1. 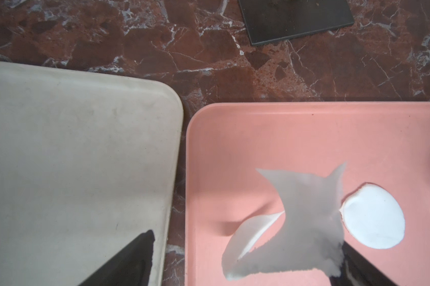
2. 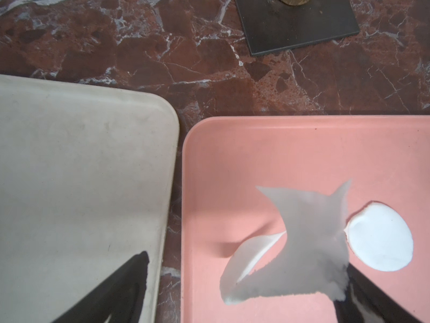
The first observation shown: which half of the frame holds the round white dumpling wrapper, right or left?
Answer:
right
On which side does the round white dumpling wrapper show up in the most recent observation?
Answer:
right
